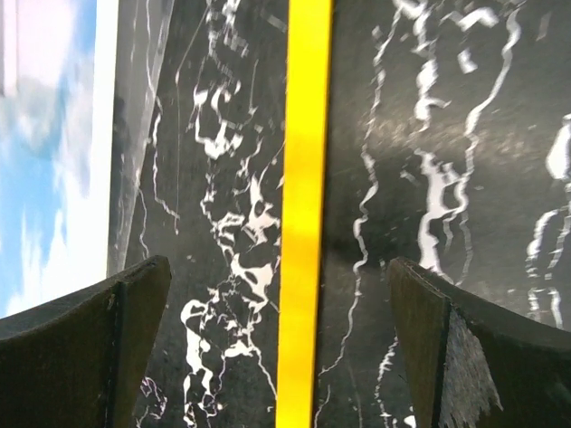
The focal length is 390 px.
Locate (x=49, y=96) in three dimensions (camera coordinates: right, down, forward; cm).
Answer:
(-15.4, -7.7, 25.9)

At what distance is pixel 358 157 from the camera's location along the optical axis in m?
0.21

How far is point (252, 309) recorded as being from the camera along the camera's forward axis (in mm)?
244

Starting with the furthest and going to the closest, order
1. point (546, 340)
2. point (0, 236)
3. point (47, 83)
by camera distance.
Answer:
point (0, 236), point (47, 83), point (546, 340)

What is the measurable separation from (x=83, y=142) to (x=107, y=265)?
0.08 metres

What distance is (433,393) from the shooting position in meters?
0.10

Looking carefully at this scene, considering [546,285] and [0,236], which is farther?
[0,236]

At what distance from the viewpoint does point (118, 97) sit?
247mm

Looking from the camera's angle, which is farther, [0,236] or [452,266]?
[0,236]

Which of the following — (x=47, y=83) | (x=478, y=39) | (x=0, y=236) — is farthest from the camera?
(x=0, y=236)

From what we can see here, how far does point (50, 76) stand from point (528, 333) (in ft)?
0.96

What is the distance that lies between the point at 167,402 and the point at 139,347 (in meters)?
0.18

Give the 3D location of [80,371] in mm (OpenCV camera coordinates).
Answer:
(-46, 36, 89)

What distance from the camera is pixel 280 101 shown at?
0.22 m

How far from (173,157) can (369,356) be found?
0.17 meters

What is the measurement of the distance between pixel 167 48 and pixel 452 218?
190 millimetres

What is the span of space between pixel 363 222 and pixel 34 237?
22.8 centimetres

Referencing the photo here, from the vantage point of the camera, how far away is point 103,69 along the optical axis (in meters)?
0.25

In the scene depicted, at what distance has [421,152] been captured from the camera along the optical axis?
0.671 ft

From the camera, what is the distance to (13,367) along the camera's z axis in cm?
6.8

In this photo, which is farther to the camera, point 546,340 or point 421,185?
point 421,185

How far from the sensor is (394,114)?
20.6cm

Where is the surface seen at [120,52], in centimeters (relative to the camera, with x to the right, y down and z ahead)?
(-10.0, -9.9, 24.3)
